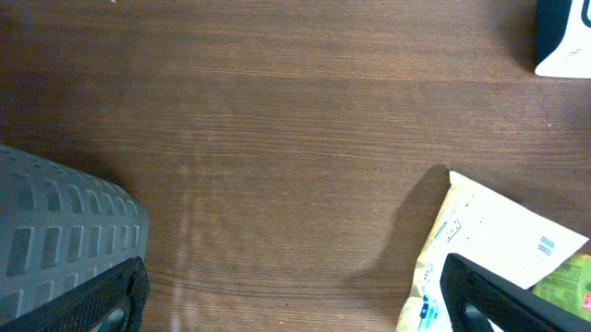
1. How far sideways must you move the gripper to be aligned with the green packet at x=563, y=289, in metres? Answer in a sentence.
Centering the tool tip on the green packet at x=563, y=289 calls for a sideways translation of 0.259 m right.
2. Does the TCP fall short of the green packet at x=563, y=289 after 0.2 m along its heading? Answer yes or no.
no
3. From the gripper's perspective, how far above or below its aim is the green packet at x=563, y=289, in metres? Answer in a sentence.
Relative to where the jaws point in the wrist view, the green packet at x=563, y=289 is 0.160 m down.
